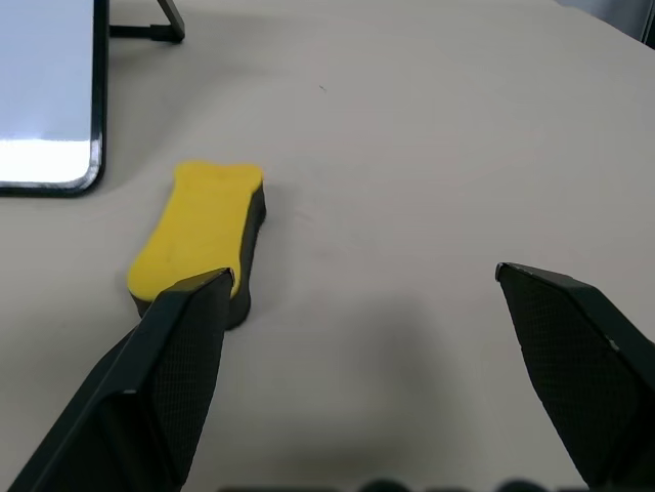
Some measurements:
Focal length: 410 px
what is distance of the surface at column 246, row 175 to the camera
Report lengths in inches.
Roughly 6.0in
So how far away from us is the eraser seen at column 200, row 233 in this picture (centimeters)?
Roughly 13.3cm
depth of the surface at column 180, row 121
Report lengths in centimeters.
Roughly 19.5cm
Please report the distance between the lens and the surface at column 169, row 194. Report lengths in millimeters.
Roughly 165mm
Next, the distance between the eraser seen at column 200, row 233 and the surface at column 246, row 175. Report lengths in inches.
Roughly 1.2in
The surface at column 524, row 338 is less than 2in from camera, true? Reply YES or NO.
NO
